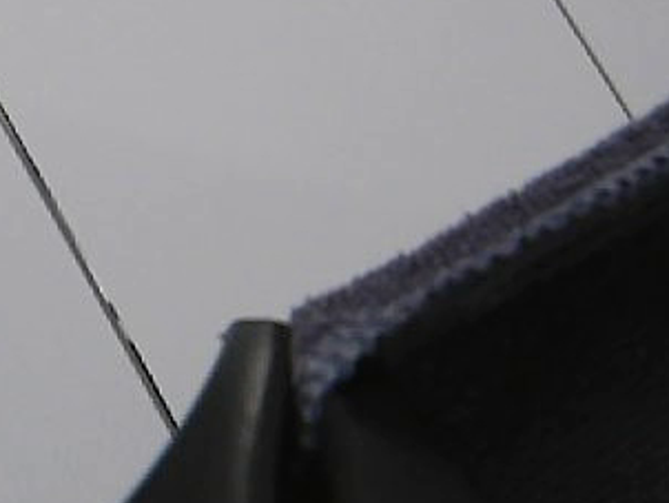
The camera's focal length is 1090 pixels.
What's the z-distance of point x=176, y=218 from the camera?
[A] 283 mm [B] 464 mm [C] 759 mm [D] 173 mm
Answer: C
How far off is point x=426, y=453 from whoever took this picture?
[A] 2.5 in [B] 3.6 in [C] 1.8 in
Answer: B
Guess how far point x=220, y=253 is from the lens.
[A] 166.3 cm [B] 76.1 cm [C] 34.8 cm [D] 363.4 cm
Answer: B
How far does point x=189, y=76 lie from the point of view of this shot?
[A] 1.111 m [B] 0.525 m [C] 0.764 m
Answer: C
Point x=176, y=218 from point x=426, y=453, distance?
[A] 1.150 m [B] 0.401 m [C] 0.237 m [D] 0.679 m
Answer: D
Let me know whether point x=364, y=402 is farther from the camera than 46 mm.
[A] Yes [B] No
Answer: A
